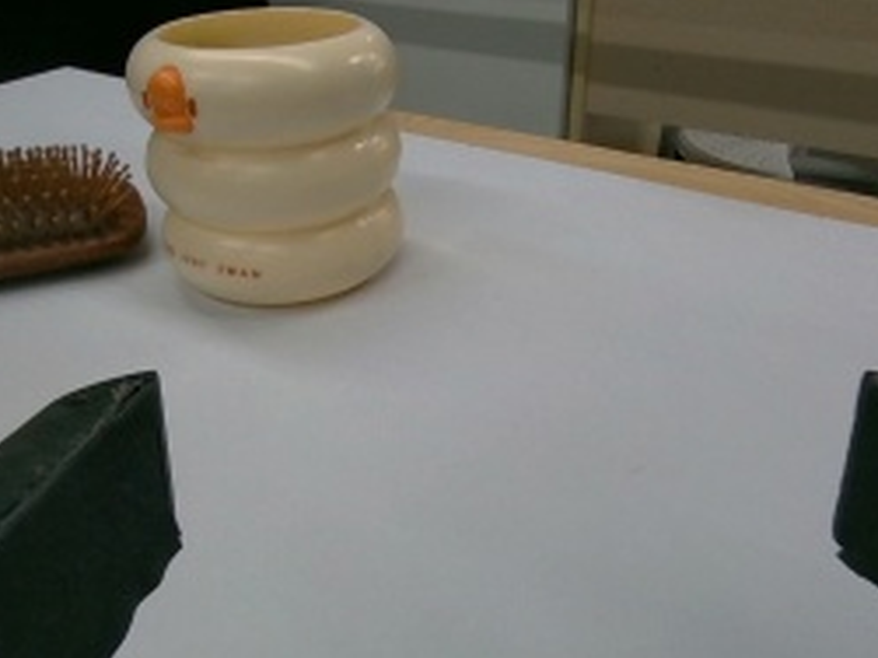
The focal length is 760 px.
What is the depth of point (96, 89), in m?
0.593
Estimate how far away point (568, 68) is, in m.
1.436
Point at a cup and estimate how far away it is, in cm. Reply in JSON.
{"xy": [264, 82], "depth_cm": 25.7}
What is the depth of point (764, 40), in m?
1.271
